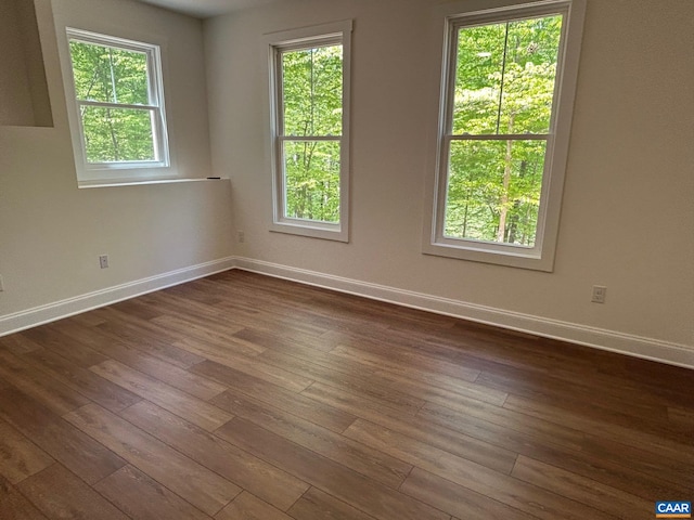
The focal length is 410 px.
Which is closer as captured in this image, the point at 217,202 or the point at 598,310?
the point at 598,310

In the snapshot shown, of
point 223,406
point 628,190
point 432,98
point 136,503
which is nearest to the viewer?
point 136,503

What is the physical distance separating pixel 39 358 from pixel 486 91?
11.7 feet

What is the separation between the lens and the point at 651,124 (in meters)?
2.53

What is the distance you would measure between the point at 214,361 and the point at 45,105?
2.34m

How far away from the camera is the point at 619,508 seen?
62.6 inches

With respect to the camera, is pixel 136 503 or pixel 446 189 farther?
pixel 446 189

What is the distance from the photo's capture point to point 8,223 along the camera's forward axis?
9.73 ft

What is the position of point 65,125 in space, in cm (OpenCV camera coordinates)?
(-216, -104, 318)

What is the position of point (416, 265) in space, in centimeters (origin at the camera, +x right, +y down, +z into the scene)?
(60, 5, 354)

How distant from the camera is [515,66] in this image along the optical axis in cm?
292

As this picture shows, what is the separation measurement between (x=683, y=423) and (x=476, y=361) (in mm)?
1066

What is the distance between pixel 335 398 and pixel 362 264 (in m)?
1.73

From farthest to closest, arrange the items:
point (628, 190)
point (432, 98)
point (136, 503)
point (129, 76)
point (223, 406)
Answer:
point (129, 76)
point (432, 98)
point (628, 190)
point (223, 406)
point (136, 503)

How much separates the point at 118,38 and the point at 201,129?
1.08 metres

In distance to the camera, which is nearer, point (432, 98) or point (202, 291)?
point (432, 98)

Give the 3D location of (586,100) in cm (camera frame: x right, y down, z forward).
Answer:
(155, -104, 268)

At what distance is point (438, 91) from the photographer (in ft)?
10.3

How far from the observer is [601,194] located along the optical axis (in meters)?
2.74

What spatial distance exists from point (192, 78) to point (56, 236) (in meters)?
2.12

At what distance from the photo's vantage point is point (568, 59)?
2662 millimetres

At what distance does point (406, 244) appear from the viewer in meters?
3.56

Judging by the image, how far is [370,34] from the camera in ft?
11.0
